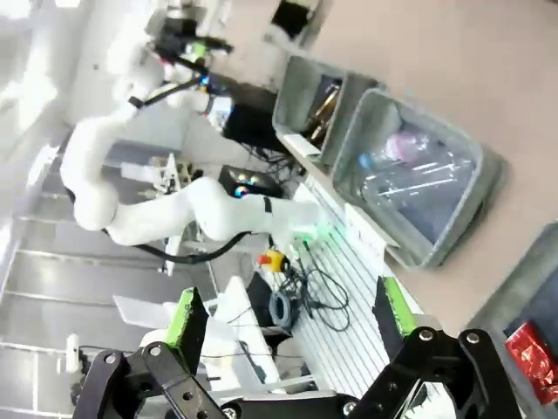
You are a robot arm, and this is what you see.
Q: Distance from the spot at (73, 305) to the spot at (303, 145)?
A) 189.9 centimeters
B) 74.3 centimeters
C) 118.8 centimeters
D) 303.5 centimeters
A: D
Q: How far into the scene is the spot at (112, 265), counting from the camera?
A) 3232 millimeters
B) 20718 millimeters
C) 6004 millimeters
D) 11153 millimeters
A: A
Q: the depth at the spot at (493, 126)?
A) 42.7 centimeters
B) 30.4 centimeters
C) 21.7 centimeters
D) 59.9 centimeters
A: A
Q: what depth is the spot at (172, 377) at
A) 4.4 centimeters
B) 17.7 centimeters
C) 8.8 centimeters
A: C
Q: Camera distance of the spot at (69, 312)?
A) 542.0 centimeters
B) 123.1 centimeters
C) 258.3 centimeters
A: C
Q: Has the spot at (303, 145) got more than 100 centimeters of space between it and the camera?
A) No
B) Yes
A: A
